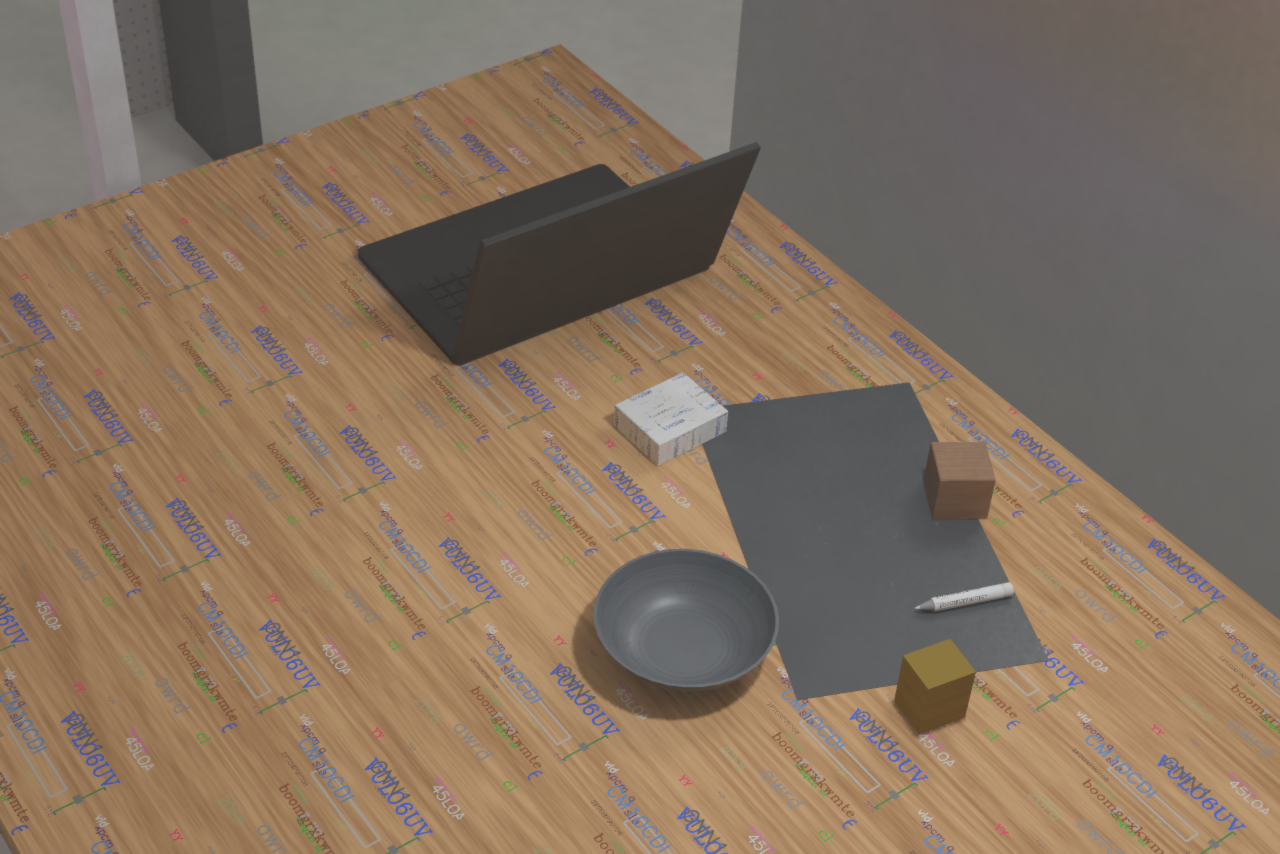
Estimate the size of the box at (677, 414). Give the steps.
Real span ≈ 9.3 cm
Edges: (629, 439), (711, 398)
Span in the image = √((711 − 629)² + (439 − 398)²) = 92 px
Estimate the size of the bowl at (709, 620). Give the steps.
Real span ≈ 16.2 cm
Edges: (594, 620), (778, 620)
Span in the image = 778 − 594 = 184 px
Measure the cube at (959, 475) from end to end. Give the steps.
Real span ≈ 7.2 cm
Edges: (959, 442), (959, 518)
Span in the image = 518 − 442 = 76 px
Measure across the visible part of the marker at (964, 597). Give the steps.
Real span ≈ 9.4 cm
Edges: (915, 608), (1012, 588)
Span in the image = √((1012 − 915)² + (608 − 588)²) = 99 px
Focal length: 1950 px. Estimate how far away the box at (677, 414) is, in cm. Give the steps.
Distance = focal length × real span ÷ span in the image = 1950 × 9.3 ÷ 92 = 197.1 cm
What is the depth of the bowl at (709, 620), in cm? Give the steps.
Distance = focal length × real span ÷ span in the image = 1950 × 16.2 ÷ 184 = 171.7 cm
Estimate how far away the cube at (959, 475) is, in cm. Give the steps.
Distance = focal length × real span ÷ span in the image = 1950 × 7.2 ÷ 76 = 184.7 cm
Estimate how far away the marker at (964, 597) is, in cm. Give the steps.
Distance = focal length × real span ÷ span in the image = 1950 × 9.4 ÷ 99 = 185.2 cm
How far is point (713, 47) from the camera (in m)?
4.259
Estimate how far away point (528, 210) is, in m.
2.191
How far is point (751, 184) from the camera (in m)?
2.798
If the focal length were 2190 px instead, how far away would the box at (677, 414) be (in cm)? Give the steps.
Distance = focal length × real span ÷ span in the image = 2190 × 9.3 ÷ 92 = 221.4 cm
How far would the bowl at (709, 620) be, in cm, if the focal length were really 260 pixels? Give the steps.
Distance = focal length × real span ÷ span in the image = 260 × 16.2 ÷ 184 = 22.9 cm
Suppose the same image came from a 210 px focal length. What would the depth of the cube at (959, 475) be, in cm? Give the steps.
Distance = focal length × real span ÷ span in the image = 210 × 7.2 ÷ 76 = 19.9 cm
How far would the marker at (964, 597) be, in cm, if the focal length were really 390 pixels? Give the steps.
Distance = focal length × real span ÷ span in the image = 390 × 9.4 ÷ 99 = 37.0 cm
